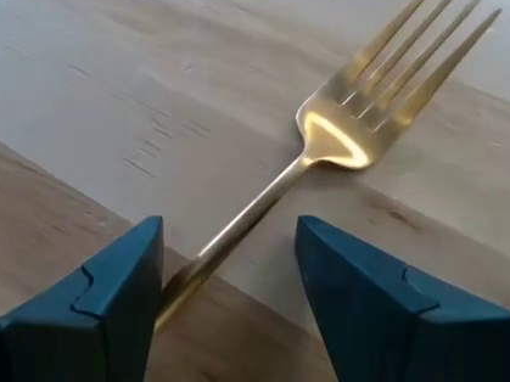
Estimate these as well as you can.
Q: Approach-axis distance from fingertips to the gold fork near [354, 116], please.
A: 0.7 inches
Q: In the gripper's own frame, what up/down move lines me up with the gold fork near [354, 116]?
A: up by 1.1 inches
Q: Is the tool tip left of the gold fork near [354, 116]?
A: yes
